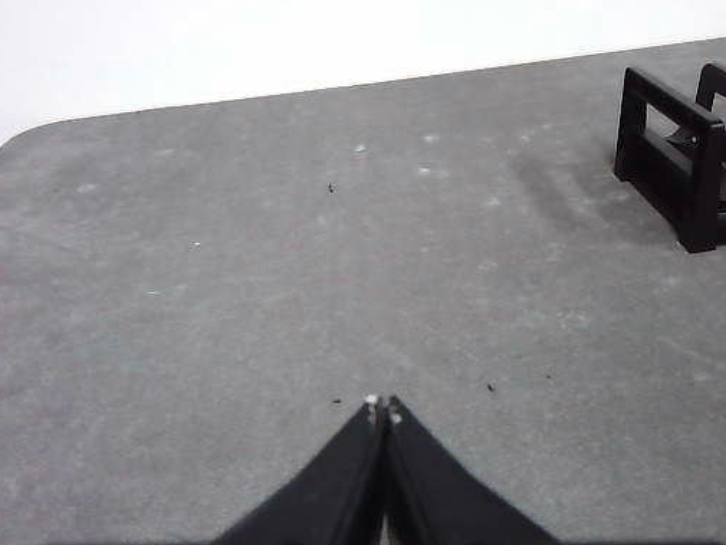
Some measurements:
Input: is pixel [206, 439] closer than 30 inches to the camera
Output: Yes.
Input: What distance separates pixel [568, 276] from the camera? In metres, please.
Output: 0.372 metres.
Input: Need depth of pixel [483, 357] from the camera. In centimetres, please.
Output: 32.0 centimetres.
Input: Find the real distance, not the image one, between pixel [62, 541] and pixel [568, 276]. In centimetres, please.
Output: 28.1 centimetres.
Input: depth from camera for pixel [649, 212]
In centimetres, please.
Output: 42.4 centimetres.
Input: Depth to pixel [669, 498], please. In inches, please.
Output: 9.5 inches.
